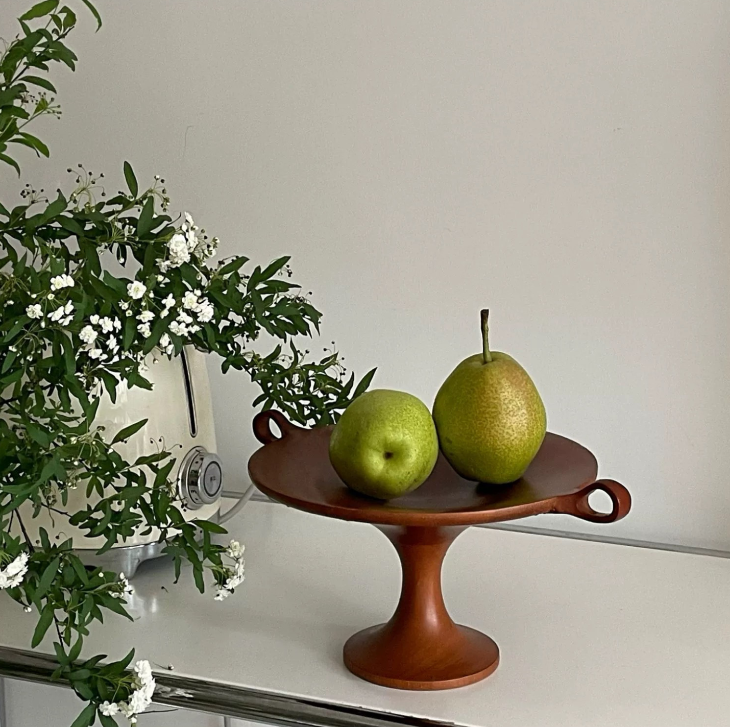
farther from viewpoint the loop handle on tray near [585, 509] vs the toaster control dial = toaster control dial
the green pear near [489, 417] long side (cm) = 11
the green pear near [489, 417] measured width (cm) = 7
estimated width of the pedestal base of stand near [420, 625] (cm) = 11
